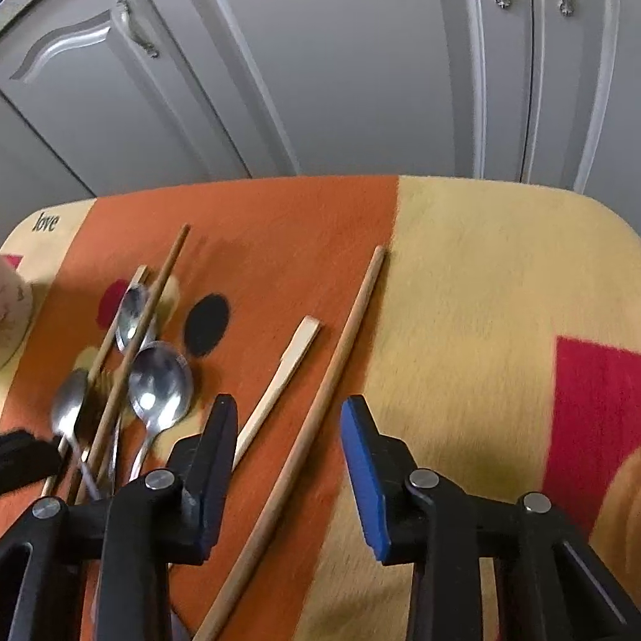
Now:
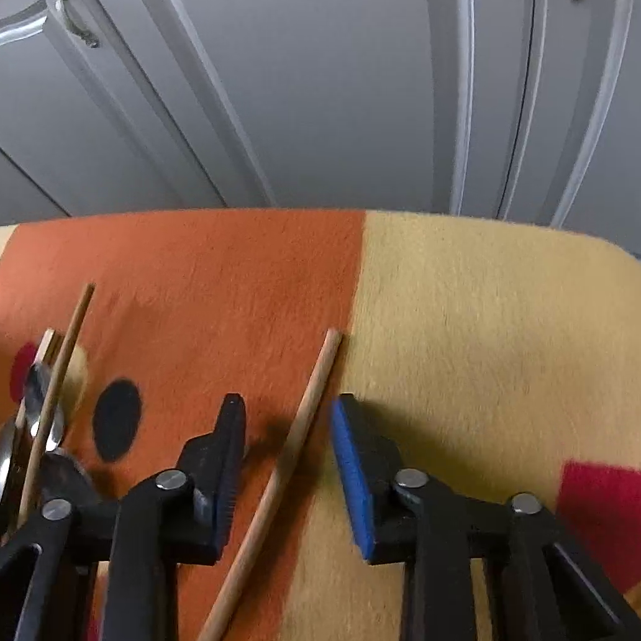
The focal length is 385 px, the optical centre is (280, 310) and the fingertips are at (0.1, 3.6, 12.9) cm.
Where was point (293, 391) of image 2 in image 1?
[349, 293]
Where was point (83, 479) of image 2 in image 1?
[180, 367]
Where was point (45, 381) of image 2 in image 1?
[144, 299]
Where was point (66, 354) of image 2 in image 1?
[163, 277]
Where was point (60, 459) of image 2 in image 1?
[161, 351]
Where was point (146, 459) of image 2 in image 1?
[232, 351]
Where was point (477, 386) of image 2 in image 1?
[489, 290]
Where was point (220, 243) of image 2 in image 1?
[291, 198]
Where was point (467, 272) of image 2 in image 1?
[479, 216]
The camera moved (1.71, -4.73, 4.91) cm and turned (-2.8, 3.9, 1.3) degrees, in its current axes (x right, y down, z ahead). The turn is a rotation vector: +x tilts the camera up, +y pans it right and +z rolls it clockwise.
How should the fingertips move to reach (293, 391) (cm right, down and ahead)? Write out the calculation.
Match in image 1: (349, 293)
Lens distortion: small
Without the rotation = (349, 293) rotated by (2.8, -3.9, -1.3) degrees = (322, 273)
Parallax in y = 273 - 391 = -118 px
Pixels from centre = 273 - 310 = -37 px
Depth = (focal length * move down - pixels from centre * move ahead) / parallax = (385 * (-4.73) - (-37) * 4.91) / (-118) = (-1821.05 - (-181.67)) / (-118) = -1639.38 / (-118) = 13.9 cm
Right of the camera = (x - centre x) * depth / focal length = (293 - 280) * 13.9 / 385 = 0.5 cm
Down from the camera = (y - centre y) * depth / focal length = (391 - 310) * 13.9 / 385 = 2.9 cm
Offset = (right, down, depth) - fingertips = (0.5, 2.9, 13.9) - (0.1, 3.6, 12.9) = (0.4, -0.7, 1.0) cm
Would closing now pinch that exact spot? maybe
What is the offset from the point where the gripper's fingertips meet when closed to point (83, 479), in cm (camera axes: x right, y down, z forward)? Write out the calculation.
Match in image 1: (180, 367)
Lens distortion: too large to triangulate
Depth: about 12.8 cm
Right of the camera: about -7.9 cm
Down from the camera: about 6.8 cm
Offset = (right, down, depth) - fingertips = (-7.9, 6.8, 12.8) - (0.1, 3.6, 12.9) = (-8.0, 3.2, -0.1) cm
Would closing now pinch that exact spot? no
